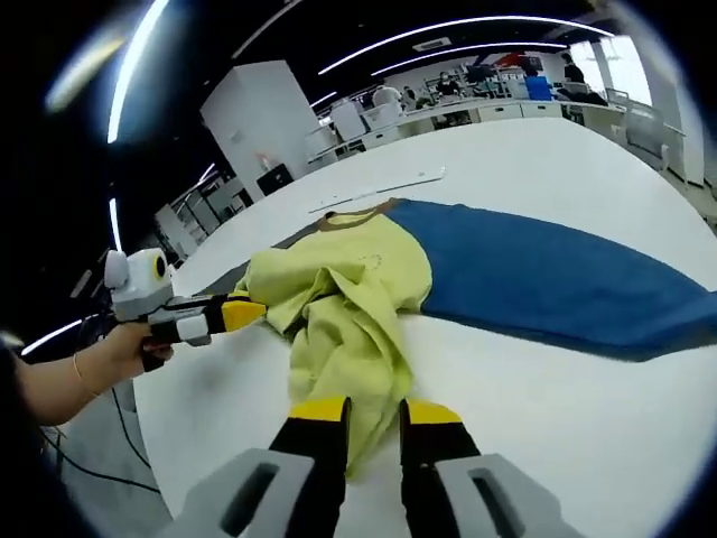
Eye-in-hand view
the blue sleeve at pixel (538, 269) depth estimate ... 14.5 cm
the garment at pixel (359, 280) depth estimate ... 17.5 cm
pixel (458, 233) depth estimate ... 21.5 cm
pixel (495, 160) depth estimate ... 33.1 cm
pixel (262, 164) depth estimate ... 233.6 cm
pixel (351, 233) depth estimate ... 30.9 cm
